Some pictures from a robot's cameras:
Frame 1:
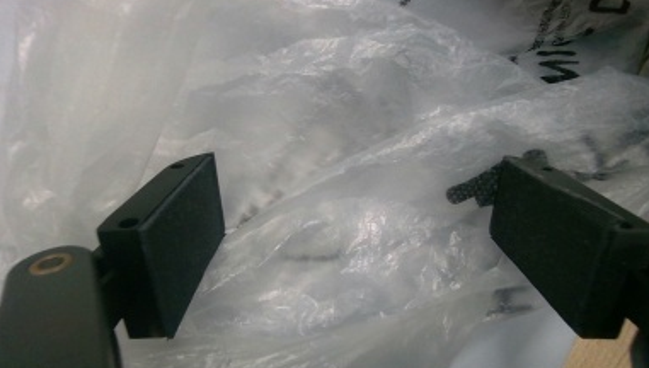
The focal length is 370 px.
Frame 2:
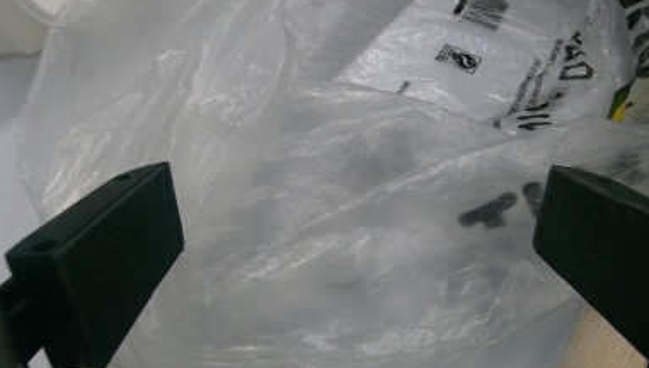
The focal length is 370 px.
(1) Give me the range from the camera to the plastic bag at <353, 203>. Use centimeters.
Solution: 14.0 centimetres
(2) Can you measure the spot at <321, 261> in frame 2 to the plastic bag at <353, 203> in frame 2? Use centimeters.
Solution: 2.5 centimetres
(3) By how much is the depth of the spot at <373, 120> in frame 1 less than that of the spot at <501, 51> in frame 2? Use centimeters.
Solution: 7.3 centimetres
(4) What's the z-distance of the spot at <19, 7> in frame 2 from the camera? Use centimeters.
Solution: 16.2 centimetres
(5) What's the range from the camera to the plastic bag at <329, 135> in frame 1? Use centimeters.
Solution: 12.6 centimetres
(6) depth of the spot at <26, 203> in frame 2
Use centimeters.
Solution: 15.2 centimetres
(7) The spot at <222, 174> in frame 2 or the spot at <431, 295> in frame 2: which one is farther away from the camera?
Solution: the spot at <222, 174> in frame 2
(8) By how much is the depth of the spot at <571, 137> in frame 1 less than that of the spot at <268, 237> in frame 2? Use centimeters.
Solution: 2.3 centimetres
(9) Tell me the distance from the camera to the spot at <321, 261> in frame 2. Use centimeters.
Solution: 13.1 centimetres
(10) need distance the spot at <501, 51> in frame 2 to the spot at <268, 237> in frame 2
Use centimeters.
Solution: 16.0 centimetres
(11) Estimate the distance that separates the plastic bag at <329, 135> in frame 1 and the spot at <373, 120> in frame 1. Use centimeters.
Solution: 1.6 centimetres
